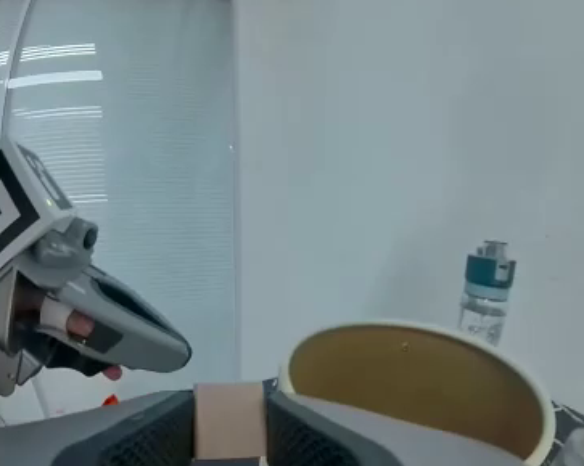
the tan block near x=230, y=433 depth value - 84 millimetres
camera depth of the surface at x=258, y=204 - 1144 millimetres
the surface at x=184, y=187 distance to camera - 1068 millimetres
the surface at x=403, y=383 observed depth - 215 millimetres
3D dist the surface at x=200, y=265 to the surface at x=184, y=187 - 389 millimetres
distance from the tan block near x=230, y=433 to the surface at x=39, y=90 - 1558 millimetres
